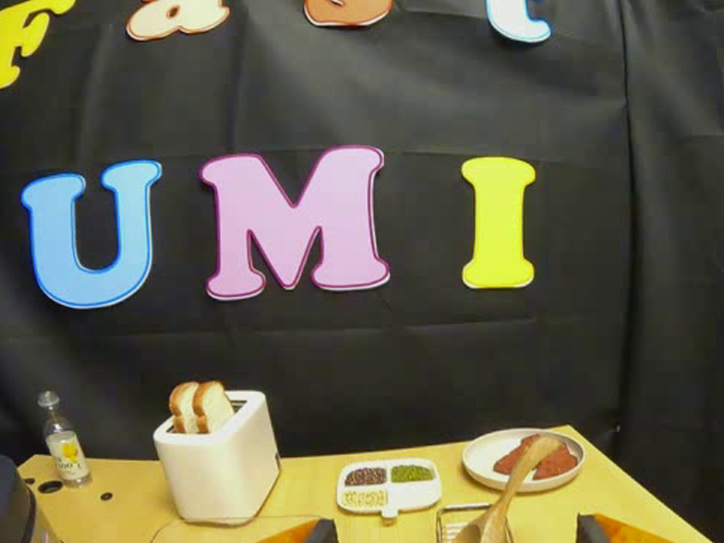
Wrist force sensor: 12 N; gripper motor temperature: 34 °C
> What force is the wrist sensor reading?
12 N
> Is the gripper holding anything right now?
No, the gripper's jaws look open with nothing held between them.
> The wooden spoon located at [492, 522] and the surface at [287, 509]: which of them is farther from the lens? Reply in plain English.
I think the surface at [287, 509].
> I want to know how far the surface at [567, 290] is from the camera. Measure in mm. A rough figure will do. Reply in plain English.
Roughly 1067 millimetres.
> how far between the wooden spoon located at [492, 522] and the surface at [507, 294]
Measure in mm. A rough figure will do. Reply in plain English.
They're about 689 millimetres apart.
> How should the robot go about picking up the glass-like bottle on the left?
Grip it gently around the body and keep it upright so that it doesn't tip or spill.
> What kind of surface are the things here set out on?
They are on a light, wood-coloured tabletop in front of a black cloth backdrop.
